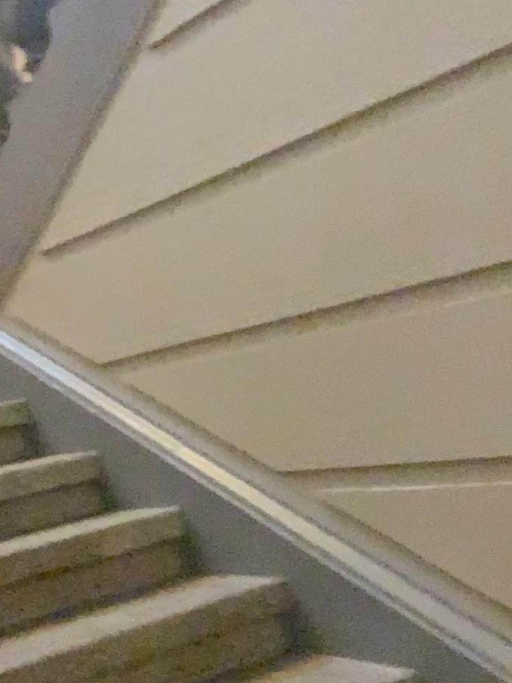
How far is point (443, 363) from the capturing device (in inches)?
77.1

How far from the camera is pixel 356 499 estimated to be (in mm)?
2169

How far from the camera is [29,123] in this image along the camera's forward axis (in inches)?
119

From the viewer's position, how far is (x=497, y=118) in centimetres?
181

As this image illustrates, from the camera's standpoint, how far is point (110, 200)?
2.75m

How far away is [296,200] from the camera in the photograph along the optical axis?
7.25 ft

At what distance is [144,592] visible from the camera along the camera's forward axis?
237 centimetres

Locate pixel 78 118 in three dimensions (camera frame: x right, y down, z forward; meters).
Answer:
(-0.42, -0.53, 2.82)

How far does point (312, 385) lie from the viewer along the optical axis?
2235 millimetres

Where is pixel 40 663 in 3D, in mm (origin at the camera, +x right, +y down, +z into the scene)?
(-367, 546, 1925)

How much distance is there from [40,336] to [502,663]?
1672 millimetres

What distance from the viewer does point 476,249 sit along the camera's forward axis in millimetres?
1875

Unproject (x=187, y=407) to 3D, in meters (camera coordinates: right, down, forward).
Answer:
(-0.15, 0.15, 2.59)

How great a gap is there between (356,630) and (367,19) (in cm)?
108
